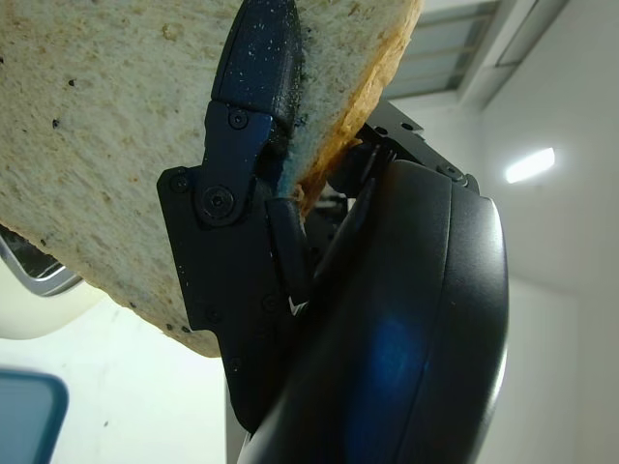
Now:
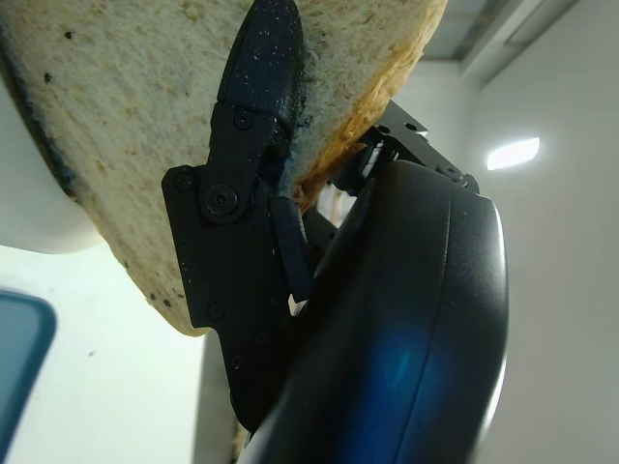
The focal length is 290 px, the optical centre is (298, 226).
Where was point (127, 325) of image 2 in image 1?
[139, 393]
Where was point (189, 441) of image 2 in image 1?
out of view
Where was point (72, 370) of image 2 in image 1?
[86, 443]
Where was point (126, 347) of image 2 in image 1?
[140, 416]
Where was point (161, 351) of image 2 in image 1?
[177, 418]
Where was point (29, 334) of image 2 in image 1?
[43, 410]
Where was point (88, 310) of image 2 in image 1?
[99, 382]
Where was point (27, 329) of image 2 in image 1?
[41, 404]
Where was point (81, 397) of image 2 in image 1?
out of view
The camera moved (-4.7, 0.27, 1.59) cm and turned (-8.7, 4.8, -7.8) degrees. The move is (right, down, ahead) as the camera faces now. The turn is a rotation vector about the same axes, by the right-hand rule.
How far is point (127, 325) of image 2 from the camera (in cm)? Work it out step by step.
Same point in image 1: (139, 393)
Lens distortion: small
Without the rotation = (139, 393) rotated by (8.7, -4.8, 7.8) degrees = (100, 322)
Parallax in x = 100 - 127 = -27 px
Pixels from centre = 100 - 298 = -198 px
Depth = (focal length * move right - pixels from centre * move ahead) / parallax = (290 * (-4.7) - (-198) * 1.59) / (-27) = (-1363 - (-314.82)) / (-27) = -1048.18 / (-27) = 38.8 cm
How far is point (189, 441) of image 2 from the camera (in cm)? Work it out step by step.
Same point in image 1: out of view, so can't triangulate
Depth by eye ~ 60.2 cm
